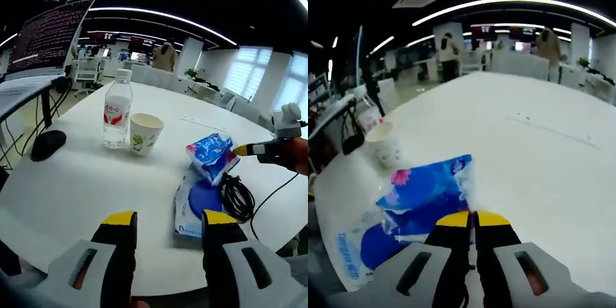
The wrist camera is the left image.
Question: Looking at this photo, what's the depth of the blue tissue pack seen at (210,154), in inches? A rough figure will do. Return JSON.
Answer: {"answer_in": 12}

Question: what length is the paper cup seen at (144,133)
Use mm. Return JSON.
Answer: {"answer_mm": 93}

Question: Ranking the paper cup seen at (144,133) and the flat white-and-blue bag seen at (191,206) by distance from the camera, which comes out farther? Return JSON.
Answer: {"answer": "paper cup"}

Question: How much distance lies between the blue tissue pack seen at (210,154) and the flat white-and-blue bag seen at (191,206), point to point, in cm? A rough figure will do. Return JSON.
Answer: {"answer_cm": 13}

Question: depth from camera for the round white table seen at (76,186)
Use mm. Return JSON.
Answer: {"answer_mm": 187}

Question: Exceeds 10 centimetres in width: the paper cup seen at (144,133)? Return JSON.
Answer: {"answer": false}

